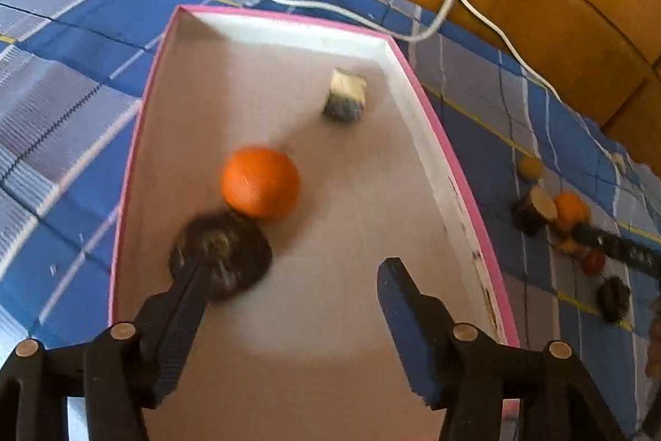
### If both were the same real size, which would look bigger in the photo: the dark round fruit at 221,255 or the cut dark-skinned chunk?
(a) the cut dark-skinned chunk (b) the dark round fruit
b

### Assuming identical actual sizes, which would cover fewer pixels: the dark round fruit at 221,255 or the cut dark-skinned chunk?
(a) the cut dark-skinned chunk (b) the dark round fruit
a

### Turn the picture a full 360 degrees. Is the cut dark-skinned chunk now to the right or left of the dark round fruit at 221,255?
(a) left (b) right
b

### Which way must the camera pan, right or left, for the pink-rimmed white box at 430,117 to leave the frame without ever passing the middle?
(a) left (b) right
a

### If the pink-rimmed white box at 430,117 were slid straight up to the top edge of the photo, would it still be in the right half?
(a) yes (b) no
a

